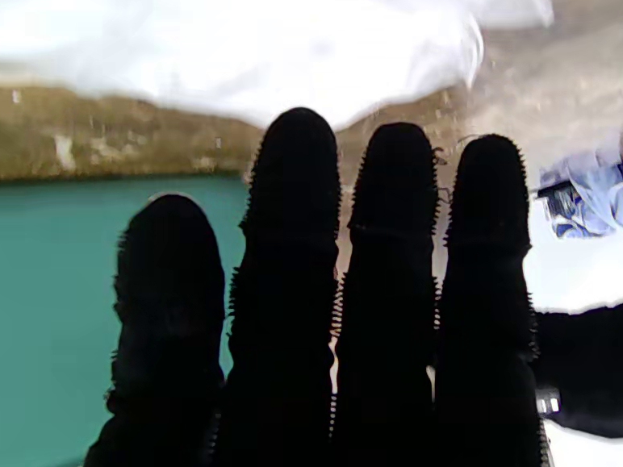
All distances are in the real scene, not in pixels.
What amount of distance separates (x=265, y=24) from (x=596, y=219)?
1.238 m

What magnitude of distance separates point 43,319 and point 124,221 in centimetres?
6.3

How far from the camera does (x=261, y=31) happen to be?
0.160 m

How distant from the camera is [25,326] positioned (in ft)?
0.747

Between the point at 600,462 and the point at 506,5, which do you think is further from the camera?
the point at 600,462

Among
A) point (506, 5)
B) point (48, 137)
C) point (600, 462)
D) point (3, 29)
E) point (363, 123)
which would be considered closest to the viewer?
point (3, 29)

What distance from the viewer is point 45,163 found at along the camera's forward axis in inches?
9.37

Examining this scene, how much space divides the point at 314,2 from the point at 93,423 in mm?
212

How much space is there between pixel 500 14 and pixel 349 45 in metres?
0.062

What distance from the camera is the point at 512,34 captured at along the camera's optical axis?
18.8 centimetres

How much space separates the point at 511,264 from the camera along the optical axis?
0.303 ft

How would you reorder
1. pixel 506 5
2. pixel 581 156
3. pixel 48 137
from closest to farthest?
pixel 506 5 < pixel 48 137 < pixel 581 156

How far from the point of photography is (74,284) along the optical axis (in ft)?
0.793

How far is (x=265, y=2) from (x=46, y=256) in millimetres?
173

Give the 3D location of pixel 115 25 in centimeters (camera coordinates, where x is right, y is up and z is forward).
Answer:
(-5.8, 6.3, 14.4)

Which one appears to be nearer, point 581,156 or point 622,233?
point 581,156

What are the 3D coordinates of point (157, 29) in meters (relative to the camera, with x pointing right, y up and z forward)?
(-0.048, 0.065, 0.150)

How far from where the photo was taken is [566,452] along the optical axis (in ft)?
3.605

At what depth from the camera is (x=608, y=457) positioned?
1.040m

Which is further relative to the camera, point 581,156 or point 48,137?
point 581,156

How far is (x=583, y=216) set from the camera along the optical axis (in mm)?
1134

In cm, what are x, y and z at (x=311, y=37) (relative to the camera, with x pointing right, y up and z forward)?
(0.1, 7.4, 16.9)

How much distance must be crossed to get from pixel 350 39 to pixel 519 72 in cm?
11.3
